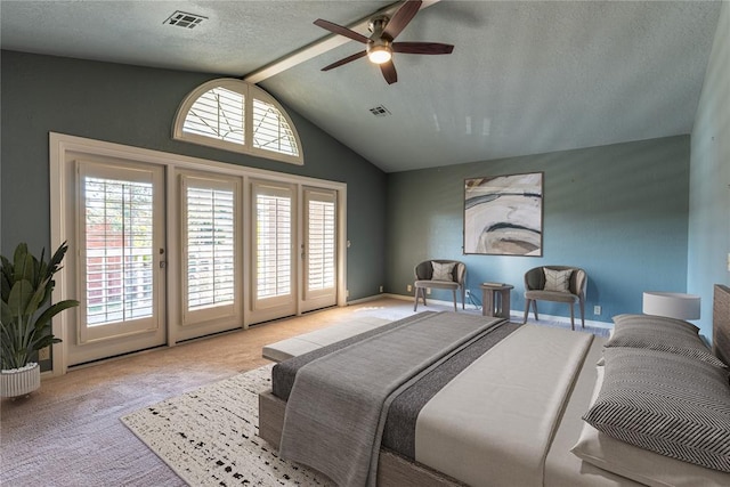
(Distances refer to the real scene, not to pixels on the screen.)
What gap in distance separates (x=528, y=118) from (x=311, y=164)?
308 centimetres

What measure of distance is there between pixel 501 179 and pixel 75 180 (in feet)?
17.7

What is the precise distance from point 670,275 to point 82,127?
6725 millimetres

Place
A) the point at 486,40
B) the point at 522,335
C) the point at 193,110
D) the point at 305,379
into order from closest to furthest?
the point at 305,379 → the point at 522,335 → the point at 486,40 → the point at 193,110

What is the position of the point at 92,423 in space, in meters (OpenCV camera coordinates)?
(-1.81, 1.20, 2.39)

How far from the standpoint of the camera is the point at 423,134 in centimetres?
534

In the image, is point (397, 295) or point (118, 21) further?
point (397, 295)

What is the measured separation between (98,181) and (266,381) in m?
2.45

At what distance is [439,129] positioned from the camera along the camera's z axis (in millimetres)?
5133

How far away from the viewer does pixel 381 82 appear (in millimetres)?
4297

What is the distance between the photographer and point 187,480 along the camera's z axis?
6.00ft

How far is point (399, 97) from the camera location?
452cm

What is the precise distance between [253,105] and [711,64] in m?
4.70

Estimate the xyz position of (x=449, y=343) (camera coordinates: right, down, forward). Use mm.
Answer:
(539, 637, 2281)

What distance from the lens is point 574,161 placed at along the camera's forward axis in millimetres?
5141

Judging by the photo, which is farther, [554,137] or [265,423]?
[554,137]

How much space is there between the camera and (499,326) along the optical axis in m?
2.80

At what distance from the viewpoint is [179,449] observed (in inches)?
82.0

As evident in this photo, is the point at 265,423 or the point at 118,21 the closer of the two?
the point at 265,423

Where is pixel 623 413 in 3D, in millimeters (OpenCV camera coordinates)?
(831, 547, 1156)

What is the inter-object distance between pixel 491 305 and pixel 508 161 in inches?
91.1

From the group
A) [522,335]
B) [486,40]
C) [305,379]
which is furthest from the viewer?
[486,40]

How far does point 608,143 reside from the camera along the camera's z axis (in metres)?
4.84
